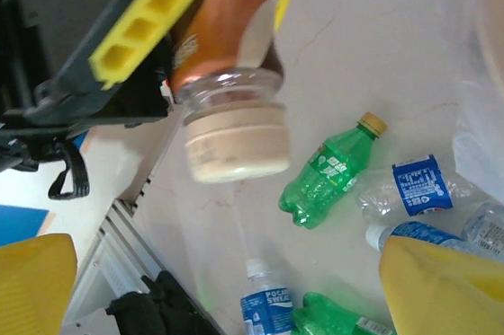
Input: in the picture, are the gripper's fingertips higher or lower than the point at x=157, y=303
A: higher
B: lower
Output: A
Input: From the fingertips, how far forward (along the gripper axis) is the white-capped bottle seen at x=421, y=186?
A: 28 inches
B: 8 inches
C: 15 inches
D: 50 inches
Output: B
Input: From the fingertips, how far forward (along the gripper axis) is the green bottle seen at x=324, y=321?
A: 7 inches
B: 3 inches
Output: A
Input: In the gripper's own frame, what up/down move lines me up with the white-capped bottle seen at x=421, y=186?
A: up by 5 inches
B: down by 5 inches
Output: B
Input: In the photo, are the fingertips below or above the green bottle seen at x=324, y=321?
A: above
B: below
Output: A
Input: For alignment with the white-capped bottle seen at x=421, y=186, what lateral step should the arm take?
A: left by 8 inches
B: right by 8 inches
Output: B
